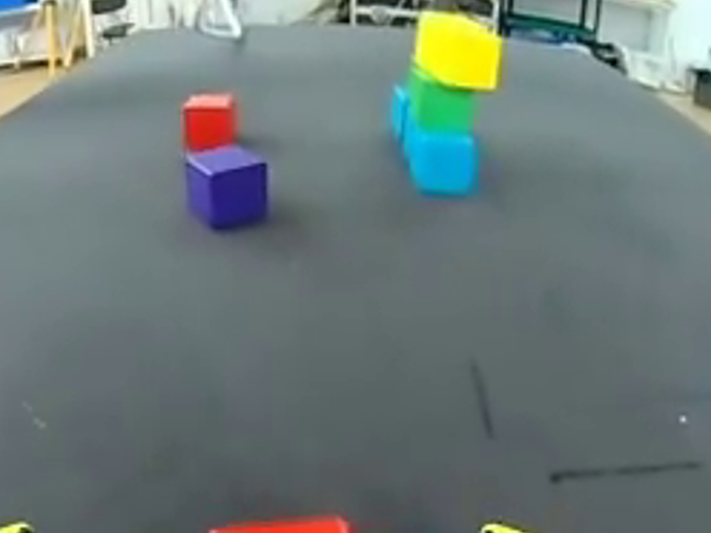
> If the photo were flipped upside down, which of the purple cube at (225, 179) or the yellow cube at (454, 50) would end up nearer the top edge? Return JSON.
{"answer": "the purple cube"}
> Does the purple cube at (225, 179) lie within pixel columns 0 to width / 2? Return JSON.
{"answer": "yes"}
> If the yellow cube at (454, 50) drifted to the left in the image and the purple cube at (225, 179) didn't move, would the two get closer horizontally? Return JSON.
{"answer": "yes"}
